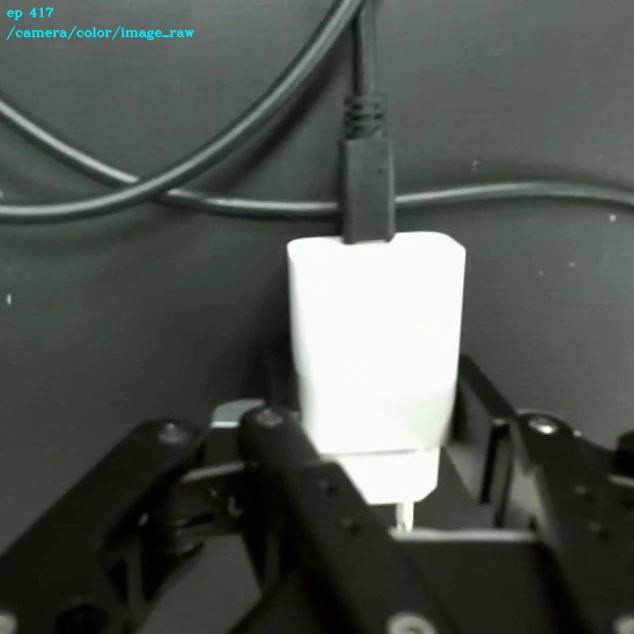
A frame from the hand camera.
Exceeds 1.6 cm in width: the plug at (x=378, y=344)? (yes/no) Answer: Yes
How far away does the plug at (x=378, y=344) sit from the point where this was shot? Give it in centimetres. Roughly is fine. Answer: 15 cm
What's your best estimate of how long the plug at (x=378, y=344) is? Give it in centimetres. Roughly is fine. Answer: 7 cm
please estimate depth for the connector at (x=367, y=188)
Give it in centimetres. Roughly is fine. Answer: 14 cm
